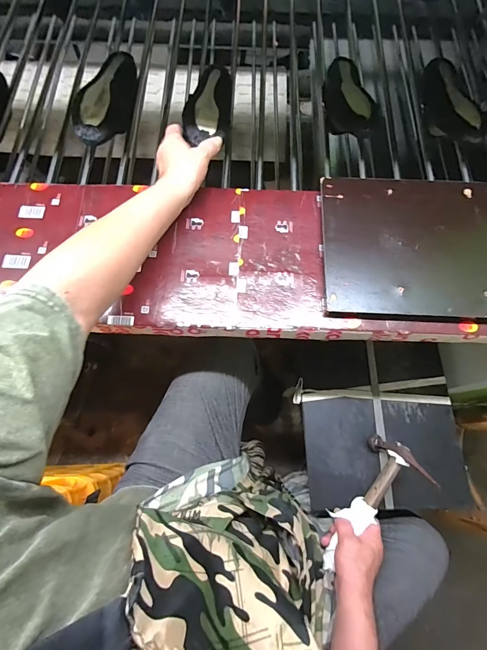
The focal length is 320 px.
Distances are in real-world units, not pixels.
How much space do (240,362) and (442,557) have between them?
0.501 meters

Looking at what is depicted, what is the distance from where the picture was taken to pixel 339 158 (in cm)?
96.0

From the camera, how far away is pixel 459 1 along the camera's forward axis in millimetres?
721

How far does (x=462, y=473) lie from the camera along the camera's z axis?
60.8cm

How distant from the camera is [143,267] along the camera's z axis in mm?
499

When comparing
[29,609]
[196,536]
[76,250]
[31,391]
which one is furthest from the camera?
[76,250]

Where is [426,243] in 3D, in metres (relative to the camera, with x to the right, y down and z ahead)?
(0.283, -0.127, 0.498)

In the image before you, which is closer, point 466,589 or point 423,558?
point 423,558

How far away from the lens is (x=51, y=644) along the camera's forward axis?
6.35 inches

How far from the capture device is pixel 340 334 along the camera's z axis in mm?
480

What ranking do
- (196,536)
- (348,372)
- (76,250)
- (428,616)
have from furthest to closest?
(428,616) > (348,372) > (76,250) > (196,536)

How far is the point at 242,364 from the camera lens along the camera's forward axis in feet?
2.128

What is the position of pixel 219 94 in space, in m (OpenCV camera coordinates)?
(-0.045, -0.426, 0.595)

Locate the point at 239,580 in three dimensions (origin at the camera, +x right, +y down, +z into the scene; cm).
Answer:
(-0.4, 25.2, 31.7)

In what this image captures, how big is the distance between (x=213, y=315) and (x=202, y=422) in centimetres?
19.9

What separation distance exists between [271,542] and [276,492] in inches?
3.77

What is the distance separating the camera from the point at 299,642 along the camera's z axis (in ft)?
0.974

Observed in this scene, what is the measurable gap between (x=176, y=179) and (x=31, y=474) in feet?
1.293

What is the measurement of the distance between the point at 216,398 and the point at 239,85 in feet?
3.984

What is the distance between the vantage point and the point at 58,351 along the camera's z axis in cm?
28.9

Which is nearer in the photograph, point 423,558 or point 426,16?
point 423,558

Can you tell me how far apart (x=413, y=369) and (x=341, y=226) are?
0.361m
